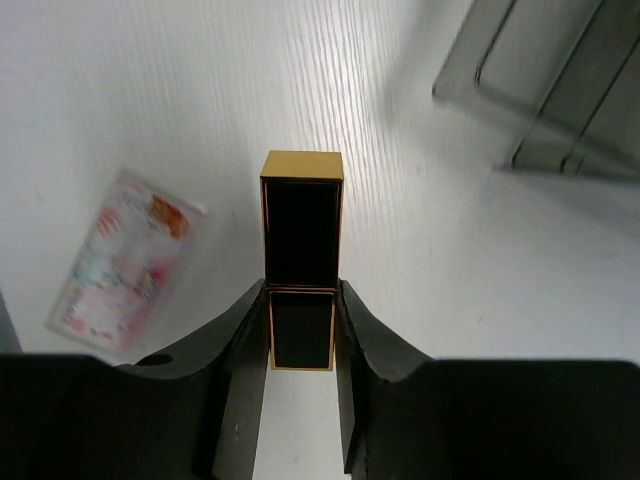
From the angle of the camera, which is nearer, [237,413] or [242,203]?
[237,413]

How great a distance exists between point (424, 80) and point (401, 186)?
69 mm

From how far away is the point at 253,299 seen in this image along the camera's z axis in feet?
0.40

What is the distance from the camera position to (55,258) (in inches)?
9.79

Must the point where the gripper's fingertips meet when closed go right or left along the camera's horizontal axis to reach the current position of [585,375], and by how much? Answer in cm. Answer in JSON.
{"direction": "right", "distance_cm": 2.9}

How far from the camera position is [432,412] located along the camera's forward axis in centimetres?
3.5

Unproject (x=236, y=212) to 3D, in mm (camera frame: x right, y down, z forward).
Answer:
(-55, -22, 257)

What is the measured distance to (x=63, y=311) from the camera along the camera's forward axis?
0.807 ft

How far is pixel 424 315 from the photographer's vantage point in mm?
292

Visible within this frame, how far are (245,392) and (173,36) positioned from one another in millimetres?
219

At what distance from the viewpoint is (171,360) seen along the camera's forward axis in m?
0.07

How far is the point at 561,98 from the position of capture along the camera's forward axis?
0.845 ft

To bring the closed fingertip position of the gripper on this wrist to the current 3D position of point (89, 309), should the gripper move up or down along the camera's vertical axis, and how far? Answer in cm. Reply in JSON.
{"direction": "down", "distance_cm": 2.4}

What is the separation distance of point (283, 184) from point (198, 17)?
0.556 ft

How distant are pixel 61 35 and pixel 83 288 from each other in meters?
0.15

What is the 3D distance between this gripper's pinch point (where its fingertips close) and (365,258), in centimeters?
13.2

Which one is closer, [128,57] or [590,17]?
[128,57]

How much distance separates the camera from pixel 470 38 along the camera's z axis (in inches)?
9.79

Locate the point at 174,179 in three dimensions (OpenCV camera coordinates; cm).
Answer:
(-9.2, -4.2, 24.7)

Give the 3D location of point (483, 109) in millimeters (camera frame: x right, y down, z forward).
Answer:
(109, -92, 261)

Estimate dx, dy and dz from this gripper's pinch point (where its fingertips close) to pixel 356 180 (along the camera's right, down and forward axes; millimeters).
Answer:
(30, -60, 112)

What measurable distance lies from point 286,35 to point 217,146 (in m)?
0.08

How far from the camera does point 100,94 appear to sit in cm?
23.0

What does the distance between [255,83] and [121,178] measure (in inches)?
3.99

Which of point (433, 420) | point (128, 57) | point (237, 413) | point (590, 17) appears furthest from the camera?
point (590, 17)

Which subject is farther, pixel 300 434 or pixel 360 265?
pixel 300 434

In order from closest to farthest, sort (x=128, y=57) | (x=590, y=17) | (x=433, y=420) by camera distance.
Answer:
(x=433, y=420) → (x=128, y=57) → (x=590, y=17)
